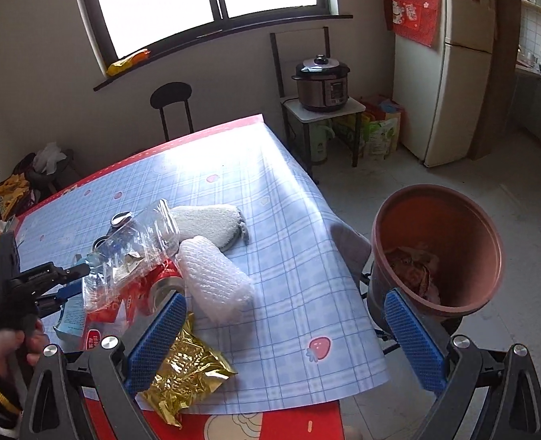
- What's the camera's distance to the black chair at (170, 95)? Roughly is fine. Don't use digits.
- One hundred six centimetres
- How far do you reckon the spot at (288, 311) is from the spot at (80, 237)? Roughly is fine. Don't use digits.
- Fifty-three centimetres
- Give the pixel coordinates of the gold foil wrapper.
- (185, 374)
- what is distance between the blue checked tablecloth at (285, 234) and the spot at (464, 285)
Roughly is fine. Don't use digits.
- Thirty-eight centimetres
